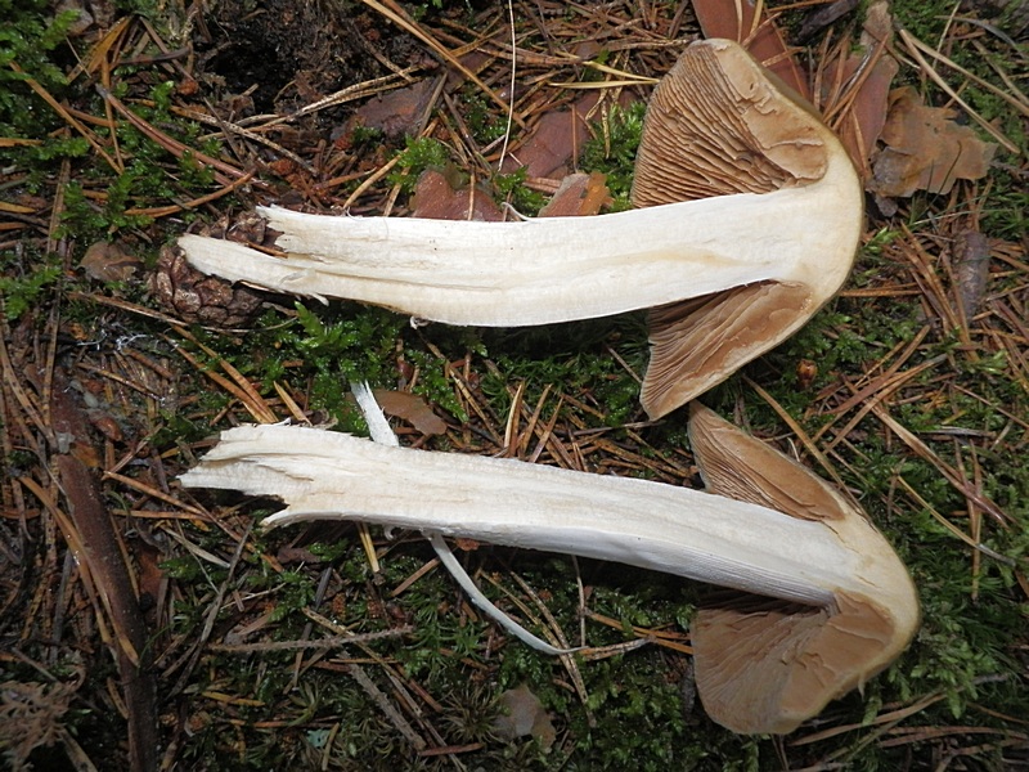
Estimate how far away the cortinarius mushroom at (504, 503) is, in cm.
21.8
